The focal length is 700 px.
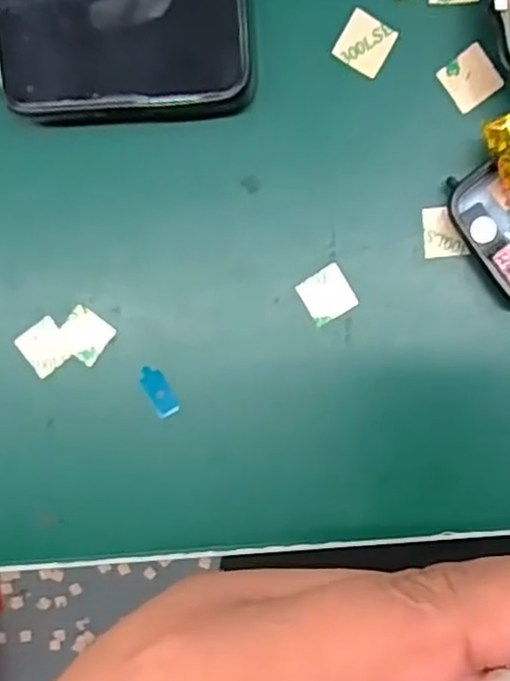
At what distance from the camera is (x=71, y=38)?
23.9 centimetres

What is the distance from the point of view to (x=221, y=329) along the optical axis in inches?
9.43

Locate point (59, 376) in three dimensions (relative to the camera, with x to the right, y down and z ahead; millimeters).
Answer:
(-65, 13, 249)

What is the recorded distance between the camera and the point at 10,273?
253 mm

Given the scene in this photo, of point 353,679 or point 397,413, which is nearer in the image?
point 353,679

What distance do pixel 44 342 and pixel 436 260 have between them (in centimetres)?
13.2

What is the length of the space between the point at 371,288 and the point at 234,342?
0.159 ft

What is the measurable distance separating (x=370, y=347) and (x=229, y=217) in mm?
62

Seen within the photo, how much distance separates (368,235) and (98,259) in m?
0.089

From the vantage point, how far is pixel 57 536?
9.82 inches

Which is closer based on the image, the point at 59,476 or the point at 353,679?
the point at 353,679

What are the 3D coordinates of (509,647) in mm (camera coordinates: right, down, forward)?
(41, 49, 103)

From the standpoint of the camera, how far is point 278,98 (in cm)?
23.7

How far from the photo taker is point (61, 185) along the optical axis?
0.250 m

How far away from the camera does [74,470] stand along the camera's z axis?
0.249 metres

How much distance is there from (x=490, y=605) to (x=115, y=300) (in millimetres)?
172

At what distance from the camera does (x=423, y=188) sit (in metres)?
0.230

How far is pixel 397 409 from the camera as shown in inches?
9.09

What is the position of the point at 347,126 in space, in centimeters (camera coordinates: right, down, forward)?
(3.0, -6.6, 23.4)

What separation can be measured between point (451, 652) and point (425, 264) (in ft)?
0.487
